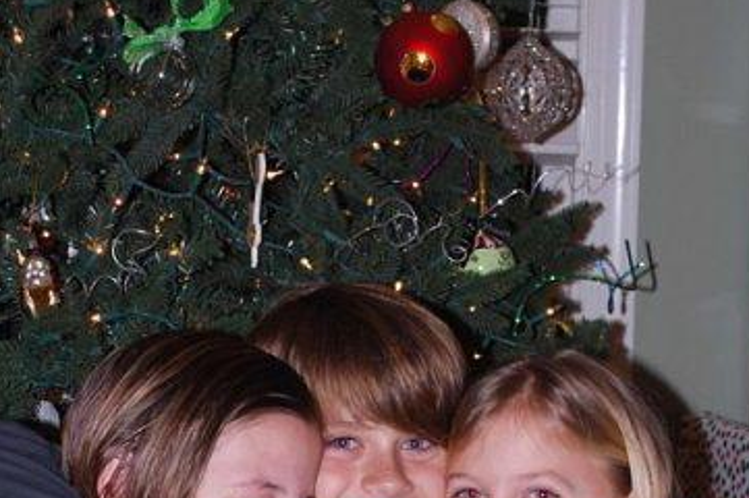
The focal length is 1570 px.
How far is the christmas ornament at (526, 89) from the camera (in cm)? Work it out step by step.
Opposite edges: (498, 58), (570, 125)
Physical span ≈ 17.5 cm
Span in the image = √((570 − 498)² + (125 − 58)²) = 98 px
Depth = focal length × physical span ÷ span in the image = 1570 × 17.5 ÷ 98 = 280.4 cm
